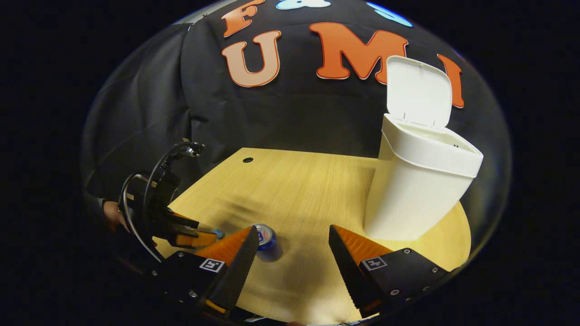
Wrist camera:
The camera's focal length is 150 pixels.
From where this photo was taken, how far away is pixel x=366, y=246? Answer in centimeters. 9.2 cm, roughly.
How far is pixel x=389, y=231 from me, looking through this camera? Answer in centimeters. It's about 24.3 cm away.
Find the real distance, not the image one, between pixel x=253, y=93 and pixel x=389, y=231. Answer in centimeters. About 72.6 cm apart.
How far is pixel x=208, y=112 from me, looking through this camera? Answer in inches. 24.2 in or so.
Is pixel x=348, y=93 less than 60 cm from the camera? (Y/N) Y
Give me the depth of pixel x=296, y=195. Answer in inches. Close to 17.2 in.
